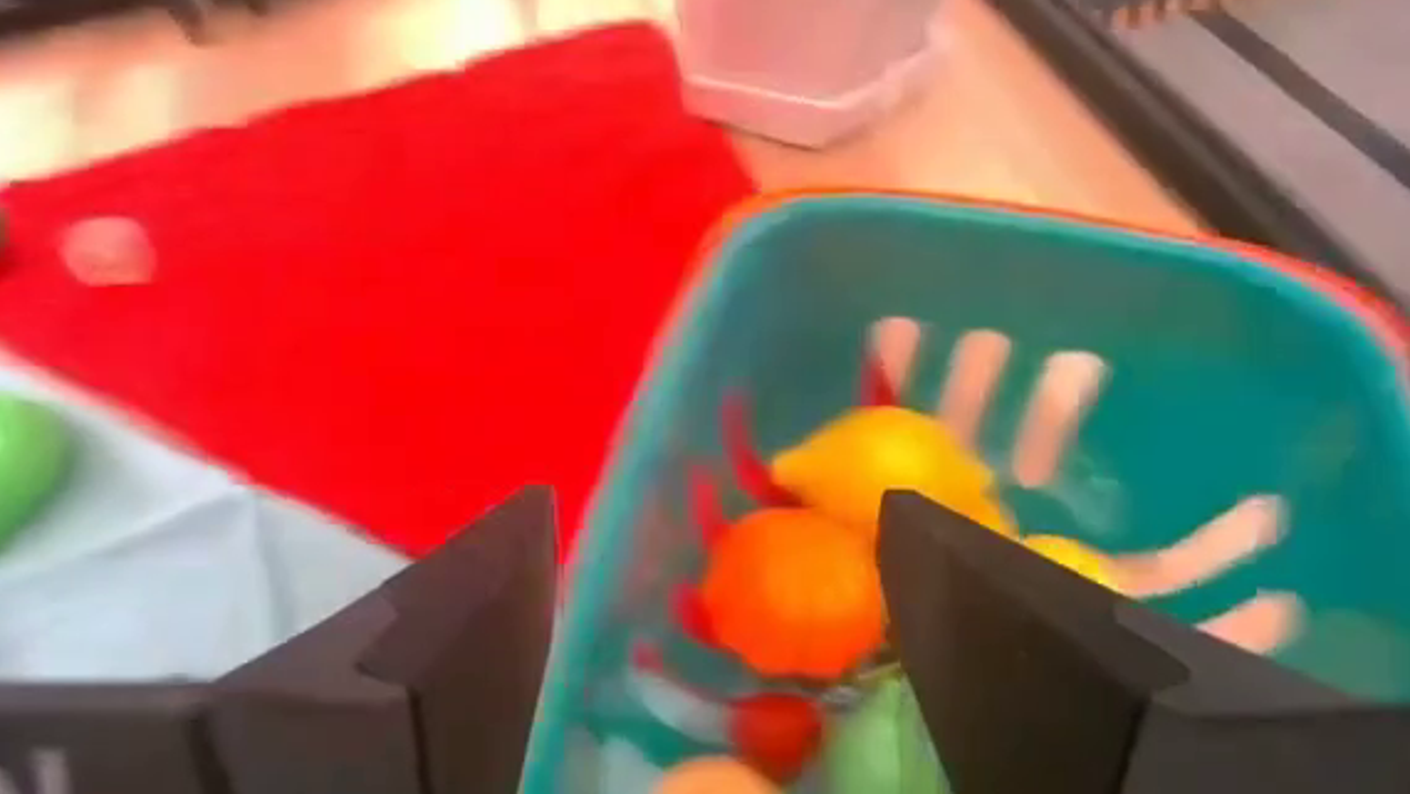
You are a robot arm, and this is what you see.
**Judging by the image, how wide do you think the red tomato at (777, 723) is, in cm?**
2.6 cm

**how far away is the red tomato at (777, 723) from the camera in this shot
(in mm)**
231 mm

